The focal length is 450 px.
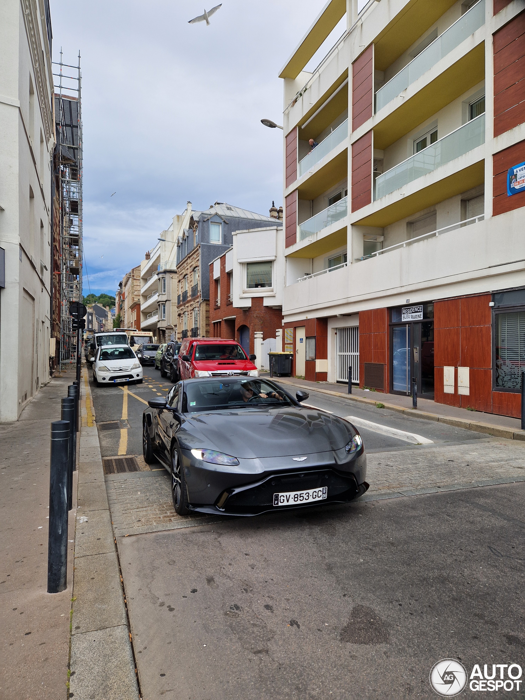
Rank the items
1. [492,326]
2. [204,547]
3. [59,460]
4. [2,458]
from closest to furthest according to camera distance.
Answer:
[59,460]
[204,547]
[2,458]
[492,326]

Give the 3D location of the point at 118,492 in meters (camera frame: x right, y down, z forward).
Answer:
(-1.60, 1.58, 4.96)

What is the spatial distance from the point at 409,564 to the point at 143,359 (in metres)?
28.3

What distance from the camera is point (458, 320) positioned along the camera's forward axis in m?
11.8

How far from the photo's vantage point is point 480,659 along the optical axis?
223cm

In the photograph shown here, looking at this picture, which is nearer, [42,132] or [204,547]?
[204,547]

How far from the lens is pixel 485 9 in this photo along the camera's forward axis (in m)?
11.3

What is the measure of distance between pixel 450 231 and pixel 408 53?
8.21m

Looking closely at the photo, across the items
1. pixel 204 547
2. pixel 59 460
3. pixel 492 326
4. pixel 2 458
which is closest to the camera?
pixel 59 460

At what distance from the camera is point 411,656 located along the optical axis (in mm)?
2242

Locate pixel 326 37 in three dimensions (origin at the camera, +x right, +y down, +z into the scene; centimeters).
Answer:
(290, -1408, 2011)

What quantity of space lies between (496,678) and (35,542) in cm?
331

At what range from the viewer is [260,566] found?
10.5 ft

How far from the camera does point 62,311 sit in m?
29.4

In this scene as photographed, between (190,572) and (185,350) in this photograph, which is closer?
(190,572)

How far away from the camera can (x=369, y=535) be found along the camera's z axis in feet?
12.1

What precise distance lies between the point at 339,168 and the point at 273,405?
17.1 m

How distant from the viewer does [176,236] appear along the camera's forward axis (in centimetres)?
5134

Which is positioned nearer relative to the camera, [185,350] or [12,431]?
[12,431]

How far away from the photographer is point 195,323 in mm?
38969

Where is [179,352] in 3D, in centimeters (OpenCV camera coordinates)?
(-297, 10, 1608)

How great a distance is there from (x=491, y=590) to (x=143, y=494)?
135 inches

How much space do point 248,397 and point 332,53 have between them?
1913 centimetres
